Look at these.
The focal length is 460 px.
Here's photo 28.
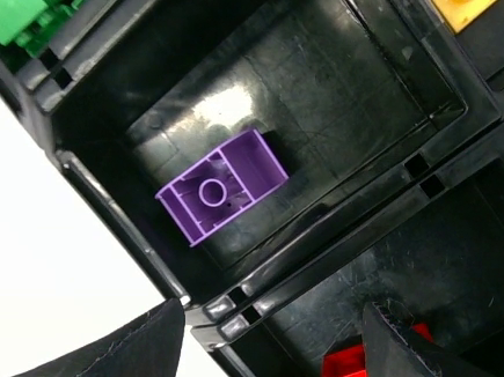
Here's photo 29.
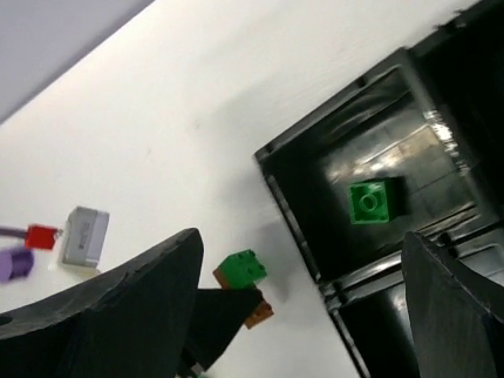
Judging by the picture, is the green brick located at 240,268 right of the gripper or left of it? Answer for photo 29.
left

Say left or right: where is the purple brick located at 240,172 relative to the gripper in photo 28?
left

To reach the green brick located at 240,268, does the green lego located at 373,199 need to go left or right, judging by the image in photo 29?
left

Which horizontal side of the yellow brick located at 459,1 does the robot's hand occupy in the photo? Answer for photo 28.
left

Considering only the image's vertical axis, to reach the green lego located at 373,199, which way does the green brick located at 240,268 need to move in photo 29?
up

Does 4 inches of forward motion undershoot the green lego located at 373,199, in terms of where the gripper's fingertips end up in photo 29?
yep

